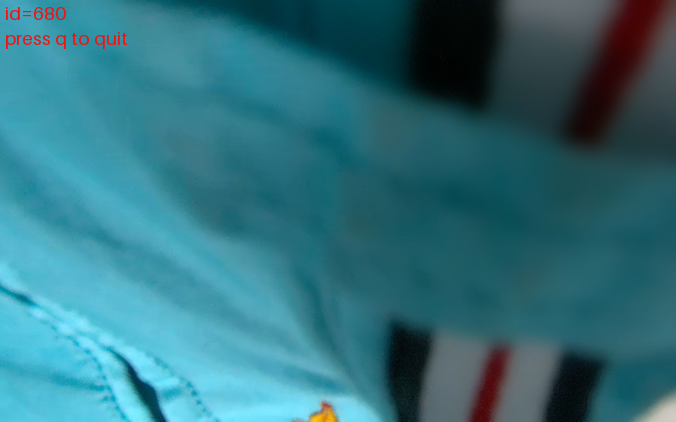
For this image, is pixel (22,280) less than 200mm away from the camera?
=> yes
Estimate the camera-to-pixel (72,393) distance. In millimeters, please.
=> about 138mm
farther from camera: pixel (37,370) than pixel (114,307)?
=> yes
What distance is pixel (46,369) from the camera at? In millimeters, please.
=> about 134mm
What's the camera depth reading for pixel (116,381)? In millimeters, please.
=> about 129mm
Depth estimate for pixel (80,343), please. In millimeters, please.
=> about 124mm
